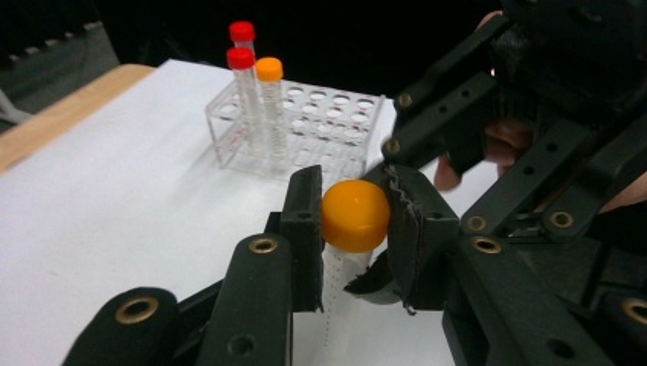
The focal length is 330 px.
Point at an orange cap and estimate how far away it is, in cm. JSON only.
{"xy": [356, 209], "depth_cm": 8.5}
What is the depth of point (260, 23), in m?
0.97
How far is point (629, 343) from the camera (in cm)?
5.3
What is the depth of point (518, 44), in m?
0.12
